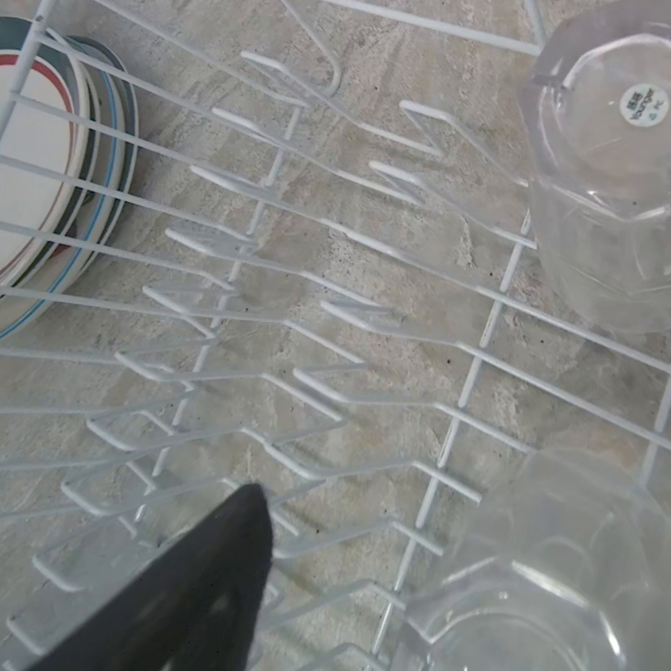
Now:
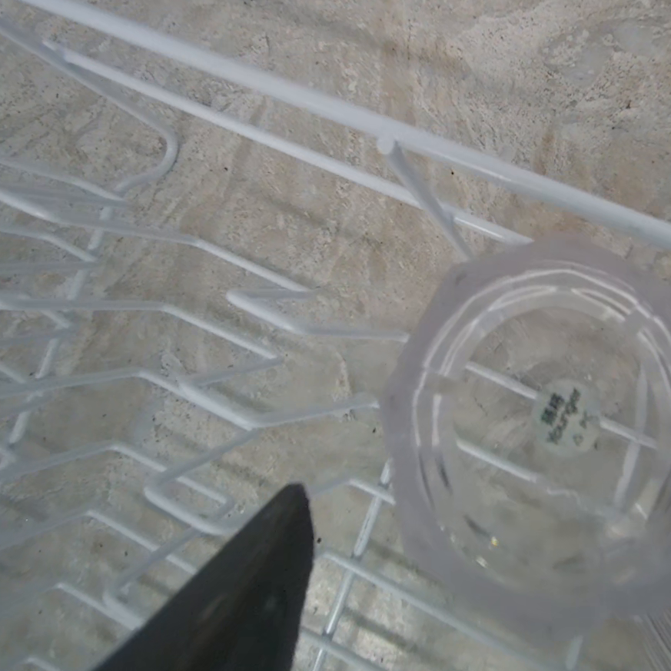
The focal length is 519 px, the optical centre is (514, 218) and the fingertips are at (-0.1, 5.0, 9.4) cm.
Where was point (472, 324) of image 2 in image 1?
[575, 64]
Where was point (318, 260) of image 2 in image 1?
[446, 144]
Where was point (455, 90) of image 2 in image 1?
[551, 9]
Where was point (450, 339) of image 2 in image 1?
[560, 70]
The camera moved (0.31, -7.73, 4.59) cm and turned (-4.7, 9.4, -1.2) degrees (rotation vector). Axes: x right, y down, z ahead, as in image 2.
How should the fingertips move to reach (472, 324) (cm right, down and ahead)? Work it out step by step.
Same point in image 1: (575, 64)
Lens distortion: small
Without the rotation = (575, 64) rotated by (4.7, -9.4, 1.2) degrees = (494, 18)
Parallax in y = 18 - 324 = -306 px
Pixels from centre = 18 - 218 = -200 px
Depth = (focal length * move down - pixels from centre * move ahead) / parallax = (519 * (-7.73) - (-200) * 4.59) / (-306) = (-4011.87 - (-918)) / (-306) = -3093.87 / (-306) = 10.1 cm
Right of the camera ~ -0.8 cm
Down from the camera ~ 1.9 cm
From the fingertips = (right, down, depth) - fingertips = (-0.8, 1.9, 10.1) - (-0.1, 5.0, 9.4) = (-0.7, -3.1, 0.7) cm
If I closed now, would that point be between the fingertips? no
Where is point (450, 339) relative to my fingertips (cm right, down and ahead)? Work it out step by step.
Same point in image 1: (560, 70)
Lens distortion: small
Without the rotation = (560, 70) rotated by (4.7, -9.4, 1.2) degrees = (478, 23)
Parallax in y = 23 - 339 = -316 px
Pixels from centre = 23 - 218 = -195 px
Depth = (focal length * move down - pixels from centre * move ahead) / parallax = (519 * (-7.73) - (-195) * 4.59) / (-316) = (-4011.87 - (-895.05)) / (-316) = -3116.82 / (-316) = 9.9 cm
Right of the camera = (x - centre x) * depth / focal length = (450 - 514) * 9.9 / 519 = -1.2 cm
Down from the camera = (y - centre y) * depth / focal length = (339 - 218) * 9.9 / 519 = 2.3 cm
From the fingertips = (right, down, depth) - fingertips = (-1.2, 2.3, 9.9) - (-0.1, 5.0, 9.4) = (-1.1, -2.7, 0.5) cm
If I closed now, would that point be between the fingertips? no
